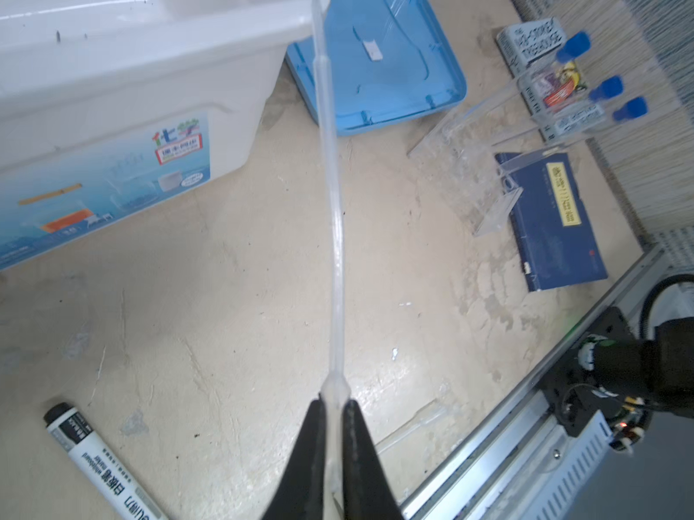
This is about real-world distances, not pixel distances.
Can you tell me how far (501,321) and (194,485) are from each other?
349 millimetres

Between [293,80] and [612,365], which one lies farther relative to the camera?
[612,365]

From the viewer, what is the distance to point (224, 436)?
23.3 cm

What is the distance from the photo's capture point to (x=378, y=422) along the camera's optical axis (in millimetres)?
283

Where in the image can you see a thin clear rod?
(337, 234)

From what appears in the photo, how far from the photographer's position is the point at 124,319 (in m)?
0.221

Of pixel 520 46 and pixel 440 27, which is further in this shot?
pixel 520 46

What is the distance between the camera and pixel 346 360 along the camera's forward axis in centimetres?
28.3

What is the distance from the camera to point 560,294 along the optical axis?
16.47 inches

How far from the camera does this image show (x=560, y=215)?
1.415 feet

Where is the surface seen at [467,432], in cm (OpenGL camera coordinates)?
(12.6, -16.9, -31.8)

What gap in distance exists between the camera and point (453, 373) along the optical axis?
0.326 meters

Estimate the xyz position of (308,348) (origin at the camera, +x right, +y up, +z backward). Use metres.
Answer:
(-0.037, -0.076, -0.271)

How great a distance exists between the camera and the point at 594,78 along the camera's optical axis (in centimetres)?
53.1

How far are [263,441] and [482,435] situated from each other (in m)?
0.231

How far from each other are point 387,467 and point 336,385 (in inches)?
9.24

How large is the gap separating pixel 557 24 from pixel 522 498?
0.674 m

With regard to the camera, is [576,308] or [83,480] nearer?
[83,480]

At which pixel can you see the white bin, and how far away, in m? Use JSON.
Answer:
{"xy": [93, 90], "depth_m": 0.096}
